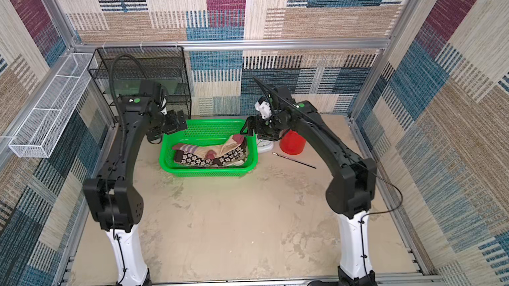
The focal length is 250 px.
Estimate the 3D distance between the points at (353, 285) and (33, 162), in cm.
96.1
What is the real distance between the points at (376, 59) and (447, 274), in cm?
79.1
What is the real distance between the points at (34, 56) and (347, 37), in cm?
107.2
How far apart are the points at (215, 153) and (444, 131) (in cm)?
74.4
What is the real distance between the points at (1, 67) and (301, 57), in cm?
98.3
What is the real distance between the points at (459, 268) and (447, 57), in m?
0.610
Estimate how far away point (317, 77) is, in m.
1.115
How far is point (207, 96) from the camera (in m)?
1.185
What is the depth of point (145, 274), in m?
0.669
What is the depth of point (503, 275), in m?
0.613
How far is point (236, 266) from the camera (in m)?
0.818
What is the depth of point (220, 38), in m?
0.955
